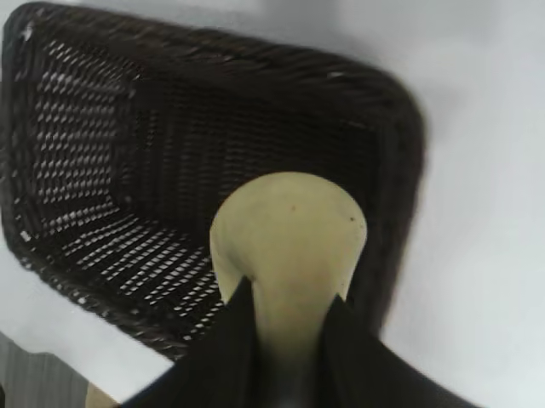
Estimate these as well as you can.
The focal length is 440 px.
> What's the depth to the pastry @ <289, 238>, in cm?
10.9 centimeters
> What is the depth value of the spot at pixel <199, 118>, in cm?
34.2 centimeters
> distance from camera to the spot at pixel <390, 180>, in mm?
183 millimeters
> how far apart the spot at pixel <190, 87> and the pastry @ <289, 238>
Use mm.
263 millimeters
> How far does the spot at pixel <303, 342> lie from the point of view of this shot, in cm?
8.7 centimeters
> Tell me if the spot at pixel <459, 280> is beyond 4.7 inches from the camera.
Yes
